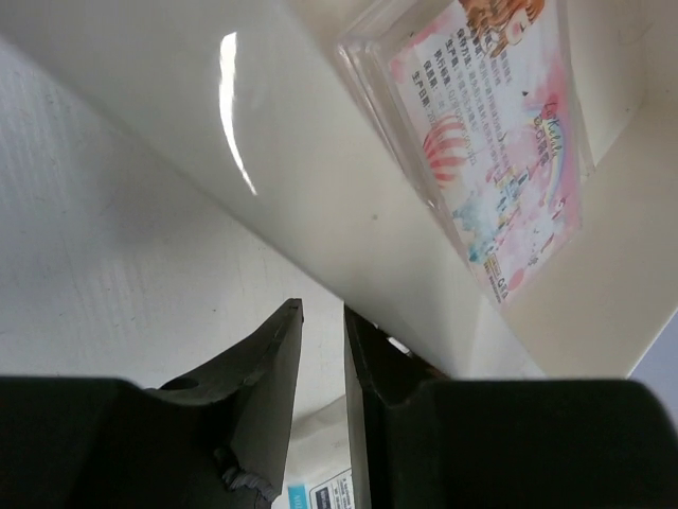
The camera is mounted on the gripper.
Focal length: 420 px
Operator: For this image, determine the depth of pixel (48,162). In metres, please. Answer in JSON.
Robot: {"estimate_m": 0.141}
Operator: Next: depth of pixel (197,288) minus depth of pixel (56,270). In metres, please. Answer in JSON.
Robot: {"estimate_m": 0.039}
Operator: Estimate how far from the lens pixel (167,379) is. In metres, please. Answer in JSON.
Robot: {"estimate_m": 0.198}
